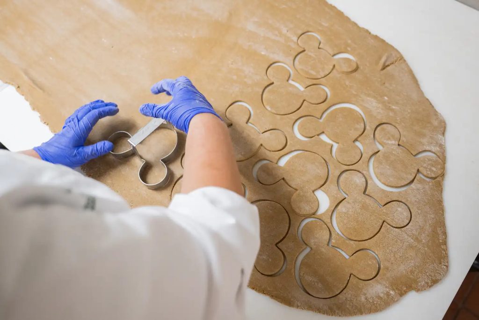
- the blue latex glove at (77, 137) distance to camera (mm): 791
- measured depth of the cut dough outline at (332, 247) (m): 0.734
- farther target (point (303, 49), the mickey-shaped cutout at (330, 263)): point (303, 49)
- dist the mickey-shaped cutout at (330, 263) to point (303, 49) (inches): 15.6
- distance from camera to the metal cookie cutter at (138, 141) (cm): 78.8
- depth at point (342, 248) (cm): 73.0
